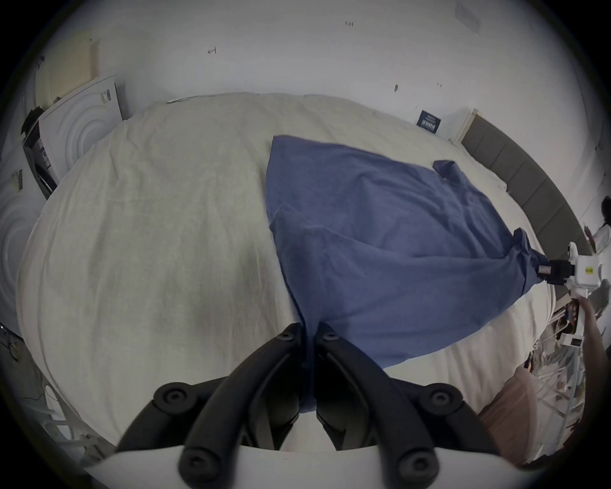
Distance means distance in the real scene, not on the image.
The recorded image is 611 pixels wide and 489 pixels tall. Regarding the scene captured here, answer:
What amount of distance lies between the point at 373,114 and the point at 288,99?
371 mm

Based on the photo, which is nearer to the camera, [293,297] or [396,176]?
[293,297]

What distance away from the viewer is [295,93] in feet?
2.37

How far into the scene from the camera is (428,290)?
183 millimetres

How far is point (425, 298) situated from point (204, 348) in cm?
23.7

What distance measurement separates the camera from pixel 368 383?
0.05 m

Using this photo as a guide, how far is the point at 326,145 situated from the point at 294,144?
6.3 cm

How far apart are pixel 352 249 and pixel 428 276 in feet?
0.37

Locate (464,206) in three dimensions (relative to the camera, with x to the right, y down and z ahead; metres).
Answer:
(0.358, -0.088, 0.300)

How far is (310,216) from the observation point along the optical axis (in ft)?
0.68

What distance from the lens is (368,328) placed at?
0.492ft

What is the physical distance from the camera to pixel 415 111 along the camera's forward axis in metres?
0.77

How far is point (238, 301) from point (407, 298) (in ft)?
0.57

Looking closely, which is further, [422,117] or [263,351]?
[422,117]

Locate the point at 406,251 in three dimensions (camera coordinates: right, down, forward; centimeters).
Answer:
(12.7, 0.9, 20.6)

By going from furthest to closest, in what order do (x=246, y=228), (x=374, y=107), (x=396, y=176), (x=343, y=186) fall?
1. (x=374, y=107)
2. (x=396, y=176)
3. (x=343, y=186)
4. (x=246, y=228)

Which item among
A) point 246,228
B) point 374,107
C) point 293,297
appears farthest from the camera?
point 374,107

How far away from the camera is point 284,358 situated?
7.1 cm

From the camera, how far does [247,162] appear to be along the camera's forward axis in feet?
0.87

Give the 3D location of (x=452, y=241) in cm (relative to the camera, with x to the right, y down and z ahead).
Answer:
(24.7, -0.6, 24.0)

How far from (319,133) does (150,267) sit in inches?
16.22

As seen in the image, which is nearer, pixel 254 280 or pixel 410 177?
pixel 254 280

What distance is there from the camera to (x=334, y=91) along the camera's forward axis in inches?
28.27
